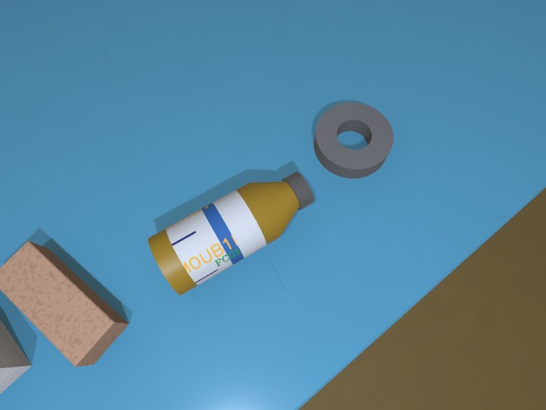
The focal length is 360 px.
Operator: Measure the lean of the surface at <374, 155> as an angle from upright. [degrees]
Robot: ~90°
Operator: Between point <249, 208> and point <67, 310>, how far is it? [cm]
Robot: ~16cm
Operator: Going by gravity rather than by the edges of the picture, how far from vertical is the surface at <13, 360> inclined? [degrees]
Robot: ~0°
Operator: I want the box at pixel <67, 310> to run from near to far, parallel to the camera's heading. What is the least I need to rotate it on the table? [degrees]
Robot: ~49°
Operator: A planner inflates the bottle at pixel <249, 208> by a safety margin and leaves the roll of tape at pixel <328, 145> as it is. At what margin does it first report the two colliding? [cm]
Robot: ~3cm
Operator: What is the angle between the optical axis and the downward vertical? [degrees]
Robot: ~21°
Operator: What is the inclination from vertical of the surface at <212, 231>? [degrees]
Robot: ~83°
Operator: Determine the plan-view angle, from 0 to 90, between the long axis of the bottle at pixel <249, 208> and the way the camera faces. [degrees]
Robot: ~62°
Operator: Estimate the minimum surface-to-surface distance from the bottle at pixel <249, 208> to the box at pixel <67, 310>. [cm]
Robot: ~5cm
